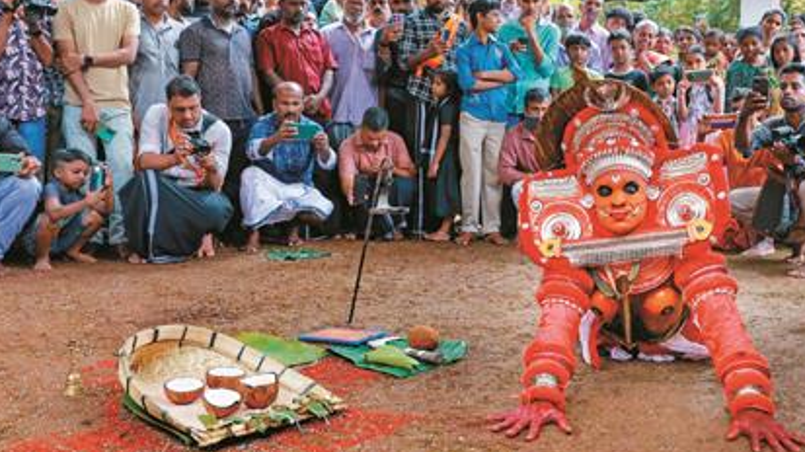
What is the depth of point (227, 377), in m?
3.14
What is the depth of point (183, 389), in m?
3.08
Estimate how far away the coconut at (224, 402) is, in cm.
299.6
